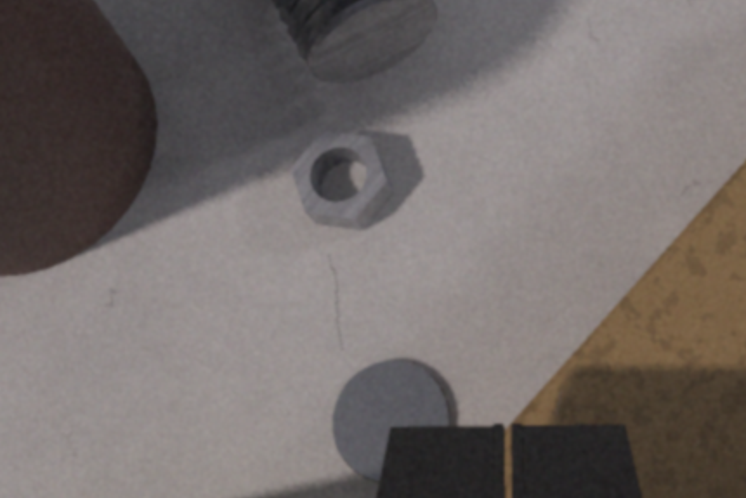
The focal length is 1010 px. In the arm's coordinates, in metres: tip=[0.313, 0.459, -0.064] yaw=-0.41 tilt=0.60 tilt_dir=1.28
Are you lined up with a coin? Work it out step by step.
Coin: pixel (380, 408)
Where the gripper would land if it went straight down: (521, 477)
Offset right in the picture: about -0.027 m
Offset up in the picture: about 0.012 m
Picture right, in the arm's axes = (cos(yaw), sin(yaw)) = (cos(-0.41), sin(-0.41)) = (0.917, -0.399)
Picture up, in the arm's axes = (-sin(yaw), cos(yaw)) = (0.399, 0.917)
Move = offset right * picture right + offset up * picture up = -0.027 * (0.917, -0.399) + 0.012 * (0.399, 0.917) = (-0.020, 0.022) m
New position = tip + move = (0.313, 0.459) + (-0.020, 0.022) = (0.293, 0.481) m
Distance to move = sqrt((-0.020)^2 + 0.022^2) = 0.030 m
Lined up (within 0.02 m)? 0.030 >= 0.02, so no
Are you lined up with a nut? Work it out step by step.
Nut: pixel (332, 157)
Where the gripper would land if it went straight down: (521, 477)
Offset right in the picture: about -0.038 m
Offset up in the picture: about 0.059 m
Picture right, in the arm's axes = (cos(yaw), sin(yaw)) = (cos(-0.41), sin(-0.41)) = (0.917, -0.399)
Picture up, in the arm's axes = (-sin(yaw), cos(yaw)) = (0.399, 0.917)
Move = offset right * picture right + offset up * picture up = -0.038 * (0.917, -0.399) + 0.059 * (0.399, 0.917) = (-0.011, 0.069) m
New position = tip + move = (0.313, 0.459) + (-0.011, 0.069) = (0.302, 0.528) m
Distance to move = sqrt((-0.011)^2 + 0.069^2) = 0.070 m
Lined up (within 0.02 m)? 0.070 >= 0.02, so no
